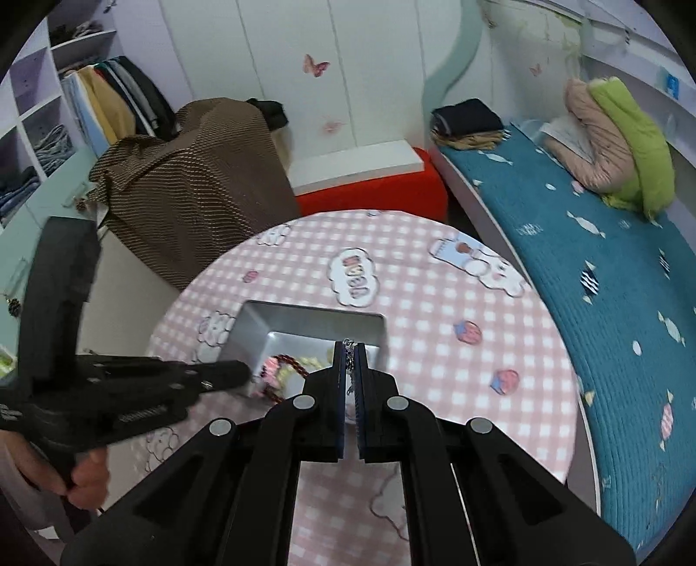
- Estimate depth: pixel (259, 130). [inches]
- 32.3in
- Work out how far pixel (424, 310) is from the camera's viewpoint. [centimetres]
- 28.7cm
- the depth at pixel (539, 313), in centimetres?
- 24.8cm
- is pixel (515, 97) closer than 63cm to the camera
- no
